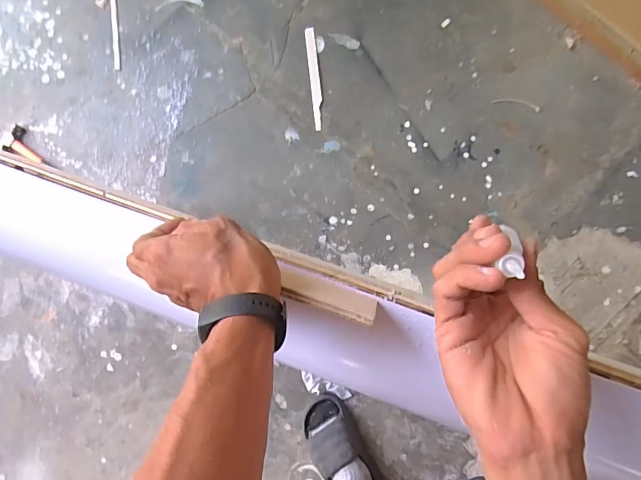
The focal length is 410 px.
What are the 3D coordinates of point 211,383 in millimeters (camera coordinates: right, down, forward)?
(-61, 80, 231)

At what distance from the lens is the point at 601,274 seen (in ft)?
2.972

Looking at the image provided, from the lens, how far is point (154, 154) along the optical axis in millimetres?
1049

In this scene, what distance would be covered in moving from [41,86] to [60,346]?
0.690 meters

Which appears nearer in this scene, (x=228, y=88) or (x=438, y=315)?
(x=438, y=315)

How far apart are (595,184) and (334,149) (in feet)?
1.931

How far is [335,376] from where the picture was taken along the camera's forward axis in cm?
40.2

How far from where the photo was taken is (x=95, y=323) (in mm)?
1041

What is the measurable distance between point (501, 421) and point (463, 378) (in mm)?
29

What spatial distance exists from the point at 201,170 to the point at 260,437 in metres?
0.891

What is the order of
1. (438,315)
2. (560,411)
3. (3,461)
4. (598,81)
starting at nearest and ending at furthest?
(560,411)
(438,315)
(598,81)
(3,461)

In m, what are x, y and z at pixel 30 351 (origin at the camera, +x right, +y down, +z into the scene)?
(-0.743, 0.286, 1.059)

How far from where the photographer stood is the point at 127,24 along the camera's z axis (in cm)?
108.8

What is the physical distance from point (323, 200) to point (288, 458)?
2.037 feet

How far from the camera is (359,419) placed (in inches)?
37.86

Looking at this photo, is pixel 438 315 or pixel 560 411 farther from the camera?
pixel 438 315

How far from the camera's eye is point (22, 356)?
1059mm

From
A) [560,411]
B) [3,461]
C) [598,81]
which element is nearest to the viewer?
[560,411]

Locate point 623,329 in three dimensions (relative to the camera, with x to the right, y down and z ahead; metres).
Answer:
(0.665, 0.197, 0.905)

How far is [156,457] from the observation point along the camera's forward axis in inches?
7.97

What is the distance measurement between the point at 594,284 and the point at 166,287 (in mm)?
941

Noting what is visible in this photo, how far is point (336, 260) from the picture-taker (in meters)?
0.983
